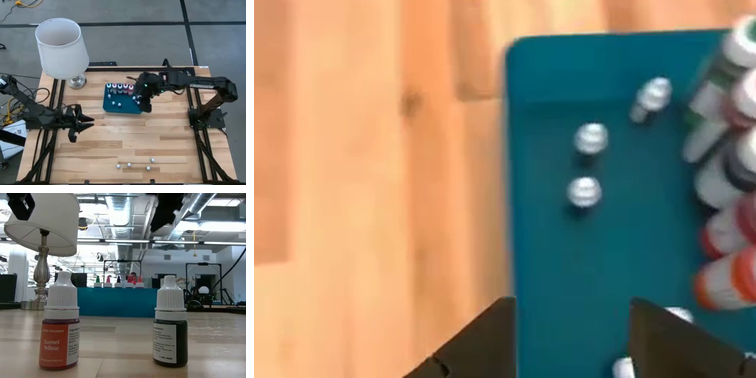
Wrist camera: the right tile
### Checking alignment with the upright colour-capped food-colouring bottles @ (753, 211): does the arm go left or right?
Right

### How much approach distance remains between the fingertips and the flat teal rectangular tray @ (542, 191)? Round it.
About 0.25 metres

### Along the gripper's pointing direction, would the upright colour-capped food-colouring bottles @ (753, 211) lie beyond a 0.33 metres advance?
No

